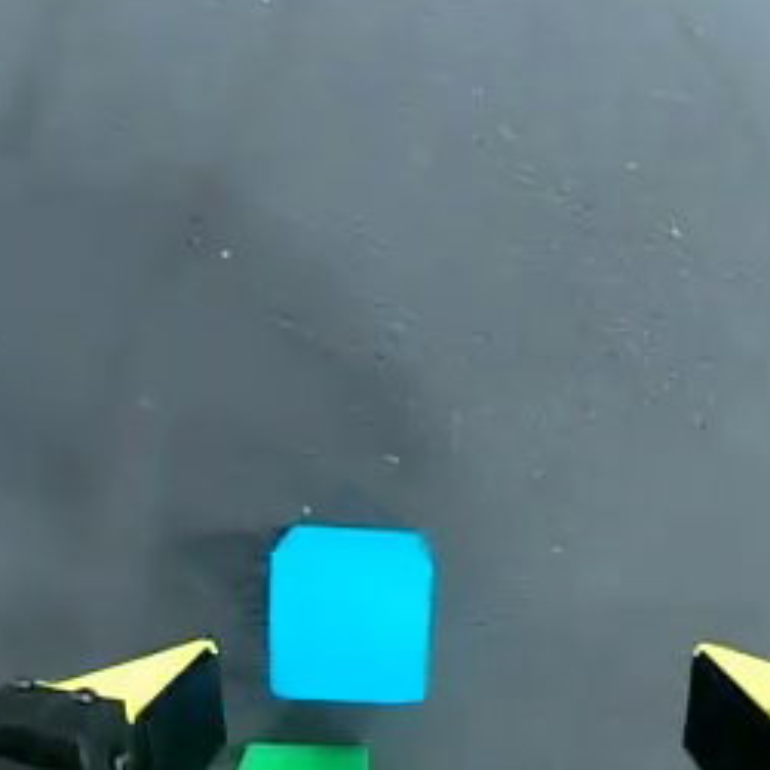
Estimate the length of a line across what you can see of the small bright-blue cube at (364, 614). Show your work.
True size ≈ 3.1 cm
Edge pixels: (267, 610), (430, 618)
Apparent size = sqrt((430 - 267)^2 + (618 - 610)^2) = 163 px
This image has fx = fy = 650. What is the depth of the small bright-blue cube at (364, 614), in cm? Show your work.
Distance = focal length * true size / apparent size = 650 * 3.1 / 163 = 12.4 cm
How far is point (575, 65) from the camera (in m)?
0.157
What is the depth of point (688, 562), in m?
0.157
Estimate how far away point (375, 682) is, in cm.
11.7
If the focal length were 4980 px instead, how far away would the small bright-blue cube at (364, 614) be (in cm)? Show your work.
Distance = focal length * true size / apparent size = 4980 * 3.1 / 163 = 94.7 cm
